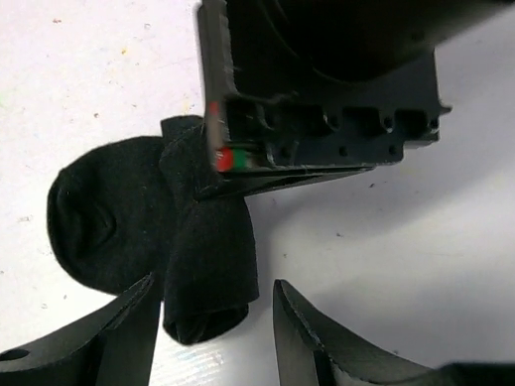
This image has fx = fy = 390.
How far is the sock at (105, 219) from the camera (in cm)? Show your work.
True size ≈ 6.6 cm
Endpoints: (47, 230), (173, 207)
Size in the image = √((173 − 47)² + (230 − 207)²) = 128 px
Distance from the camera = focal length × true size ÷ size in the image = 390 × 6.6 ÷ 128 = 20.1 cm
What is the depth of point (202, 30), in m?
0.111
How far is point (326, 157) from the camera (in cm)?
11.2
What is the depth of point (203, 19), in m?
0.110
